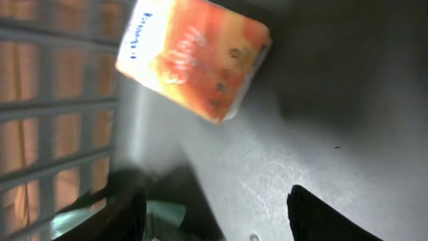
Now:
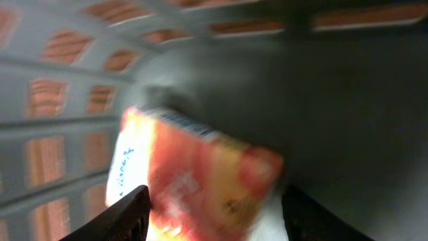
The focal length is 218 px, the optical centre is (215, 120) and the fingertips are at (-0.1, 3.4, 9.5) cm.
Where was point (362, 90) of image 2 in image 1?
out of view
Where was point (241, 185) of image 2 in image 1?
[245, 38]
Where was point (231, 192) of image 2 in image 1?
[236, 44]
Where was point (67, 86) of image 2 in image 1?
out of view
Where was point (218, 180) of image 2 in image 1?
[226, 35]
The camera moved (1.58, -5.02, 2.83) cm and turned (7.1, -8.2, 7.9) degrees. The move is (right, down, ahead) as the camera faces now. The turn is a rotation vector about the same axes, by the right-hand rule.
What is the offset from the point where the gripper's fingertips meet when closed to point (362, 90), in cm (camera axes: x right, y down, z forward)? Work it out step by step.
In image 1: out of view, so can't triangulate
Estimated depth ≈ 7.9 cm
Right of the camera = (x − centre x) × depth / focal length = (362 − 215) × 7.9 / 218 = 5.3 cm
Down from the camera = (y − centre y) × depth / focal length = (90 − 120) × 7.9 / 218 = -1.1 cm
Offset = (right, down, depth) − fingertips = (5.3, -1.1, 7.9) − (-0.1, 3.4, 9.5) = (5.4, -4.5, -1.6) cm
Is that point where the fingertips would close? no
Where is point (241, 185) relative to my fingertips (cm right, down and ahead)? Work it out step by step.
In image 1: (245, 38)
Lens distortion: small
With the camera's turn undone = (245, 38) rotated by (-7.1, 8.2, -7.9) degrees = (266, 60)
Shift in y = 60 − 185 = -125 px
Pixels from centre = 60 − 120 = -60 px
Depth = (focal length × move down − pixels from centre × move ahead) / shift = (218 × (-5.02) − (-60) × 2.83) / (-125) = (-1094.36 − (-169.8)) / (-125) = -924.56 / (-125) = 7.4 cm
Right of the camera = (x − centre x) × depth / focal length = (241 − 215) × 7.4 / 218 = 0.9 cm
Down from the camera = (y − centre y) × depth / focal length = (185 − 120) × 7.4 / 218 = 2.2 cm
Offset = (right, down, depth) − fingertips = (0.9, 2.2, 7.4) − (-0.1, 3.4, 9.5) = (1.0, -1.2, -2.1) cm
Is that point where the fingertips would close? no
